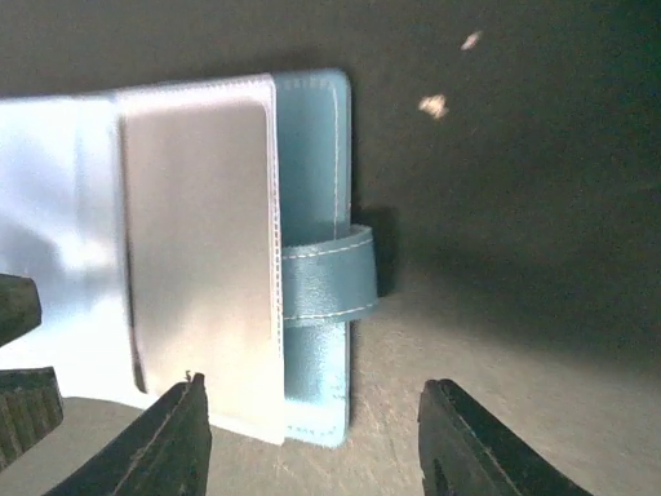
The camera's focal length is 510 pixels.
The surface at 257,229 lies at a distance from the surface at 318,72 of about 5 cm.
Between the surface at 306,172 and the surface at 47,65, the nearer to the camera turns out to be the surface at 306,172.
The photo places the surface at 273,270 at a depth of 13 cm.
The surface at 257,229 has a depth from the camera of 13 cm.
